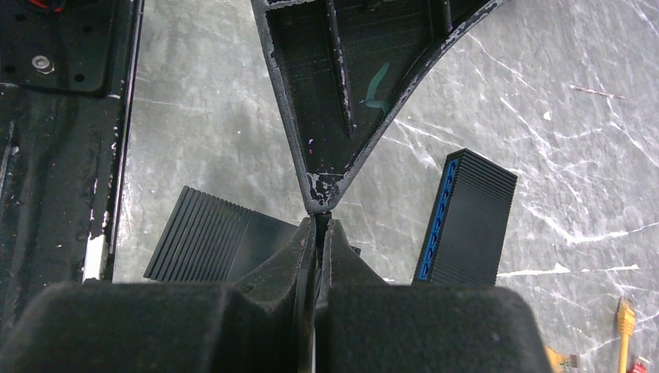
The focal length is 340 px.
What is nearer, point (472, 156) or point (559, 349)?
point (559, 349)

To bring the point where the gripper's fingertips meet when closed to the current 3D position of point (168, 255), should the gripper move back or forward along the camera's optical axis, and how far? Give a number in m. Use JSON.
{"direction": "forward", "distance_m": 0.074}

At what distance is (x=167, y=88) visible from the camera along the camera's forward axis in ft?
0.888

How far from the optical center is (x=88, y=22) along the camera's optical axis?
10.04 inches

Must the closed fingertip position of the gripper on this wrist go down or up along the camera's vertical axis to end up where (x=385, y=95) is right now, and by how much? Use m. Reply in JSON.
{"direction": "up", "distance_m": 0.052}

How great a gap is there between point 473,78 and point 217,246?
0.319 meters

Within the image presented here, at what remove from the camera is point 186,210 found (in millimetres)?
231

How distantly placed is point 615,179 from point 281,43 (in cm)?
47.7

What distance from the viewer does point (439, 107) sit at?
35.2 cm

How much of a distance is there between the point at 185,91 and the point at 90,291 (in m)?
0.275

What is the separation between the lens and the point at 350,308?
0.111 feet

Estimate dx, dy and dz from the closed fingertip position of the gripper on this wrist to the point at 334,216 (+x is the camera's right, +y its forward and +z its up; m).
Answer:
(0.005, 0.144, -0.009)

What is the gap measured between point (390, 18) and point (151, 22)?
246mm

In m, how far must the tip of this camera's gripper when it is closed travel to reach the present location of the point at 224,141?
0.162

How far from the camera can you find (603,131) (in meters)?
0.426

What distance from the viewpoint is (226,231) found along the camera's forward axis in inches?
9.34

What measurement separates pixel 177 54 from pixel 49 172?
0.129m

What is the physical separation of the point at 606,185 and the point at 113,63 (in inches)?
21.04

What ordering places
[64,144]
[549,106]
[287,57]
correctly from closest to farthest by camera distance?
1. [287,57]
2. [64,144]
3. [549,106]

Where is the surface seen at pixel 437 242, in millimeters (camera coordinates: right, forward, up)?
(89, 293, -50)

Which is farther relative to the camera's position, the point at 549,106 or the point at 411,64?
the point at 549,106

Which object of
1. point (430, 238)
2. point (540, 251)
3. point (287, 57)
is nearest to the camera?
point (287, 57)

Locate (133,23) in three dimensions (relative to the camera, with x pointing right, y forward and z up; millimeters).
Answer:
(-164, 270, 130)

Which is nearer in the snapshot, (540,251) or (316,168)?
(316,168)

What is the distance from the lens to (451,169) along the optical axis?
327 millimetres

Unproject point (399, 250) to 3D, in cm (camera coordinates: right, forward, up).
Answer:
(5.8, 30.6, -6.0)

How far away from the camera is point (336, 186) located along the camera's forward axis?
0.137 m
